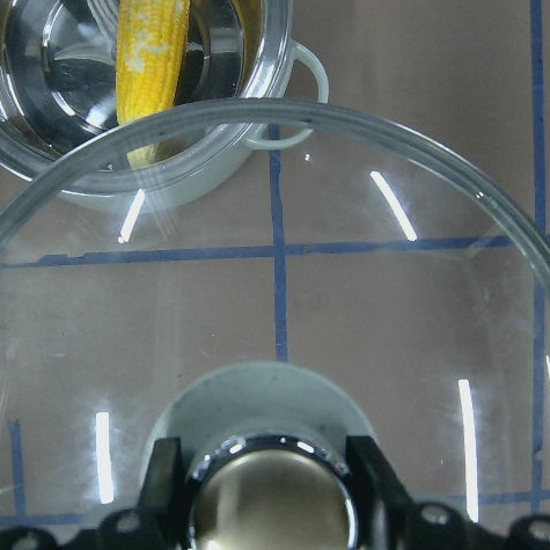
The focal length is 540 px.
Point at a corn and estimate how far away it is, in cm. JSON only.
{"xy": [153, 20], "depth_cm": 37.9}
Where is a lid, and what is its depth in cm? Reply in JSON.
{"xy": [358, 257], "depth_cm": 48.1}
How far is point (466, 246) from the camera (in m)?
0.477
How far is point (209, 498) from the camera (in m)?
0.125
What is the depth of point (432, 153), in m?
0.188
